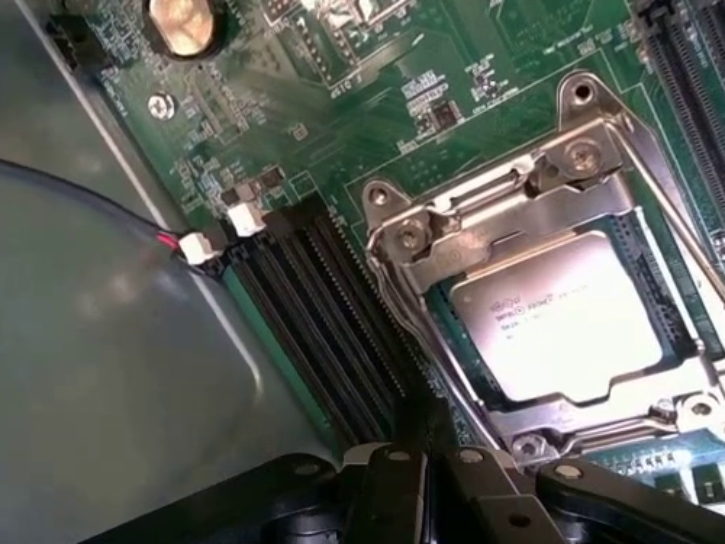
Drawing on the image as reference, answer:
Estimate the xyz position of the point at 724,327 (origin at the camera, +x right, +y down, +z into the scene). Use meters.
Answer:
(0.087, 0.013, 0.134)

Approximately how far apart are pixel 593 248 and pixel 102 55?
14.7cm

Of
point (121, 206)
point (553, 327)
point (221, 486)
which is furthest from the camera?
point (121, 206)

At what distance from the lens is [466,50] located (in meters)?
0.13

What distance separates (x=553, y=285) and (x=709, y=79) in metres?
0.06

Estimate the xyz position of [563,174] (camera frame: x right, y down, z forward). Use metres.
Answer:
(0.047, -0.023, 0.131)

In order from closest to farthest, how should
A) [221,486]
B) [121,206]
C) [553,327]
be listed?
[221,486] < [553,327] < [121,206]

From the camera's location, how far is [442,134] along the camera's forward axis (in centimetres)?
14.2

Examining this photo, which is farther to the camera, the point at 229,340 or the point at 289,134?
the point at 229,340

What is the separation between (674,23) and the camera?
10.6cm

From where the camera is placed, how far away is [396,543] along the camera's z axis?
0.261ft

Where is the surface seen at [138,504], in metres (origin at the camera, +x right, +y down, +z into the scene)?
(-0.055, 0.057, 0.141)

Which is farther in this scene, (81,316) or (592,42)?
(81,316)

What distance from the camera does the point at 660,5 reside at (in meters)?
0.10

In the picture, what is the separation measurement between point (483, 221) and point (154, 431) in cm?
10.1

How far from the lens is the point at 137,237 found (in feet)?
0.56

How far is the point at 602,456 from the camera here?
0.532 feet

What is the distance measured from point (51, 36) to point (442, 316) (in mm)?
137

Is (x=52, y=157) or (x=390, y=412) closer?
(x=52, y=157)

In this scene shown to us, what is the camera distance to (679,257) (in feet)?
0.43

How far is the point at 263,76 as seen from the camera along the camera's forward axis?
6.04 inches

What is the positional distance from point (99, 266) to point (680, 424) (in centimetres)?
15.9

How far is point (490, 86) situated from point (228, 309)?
0.11m
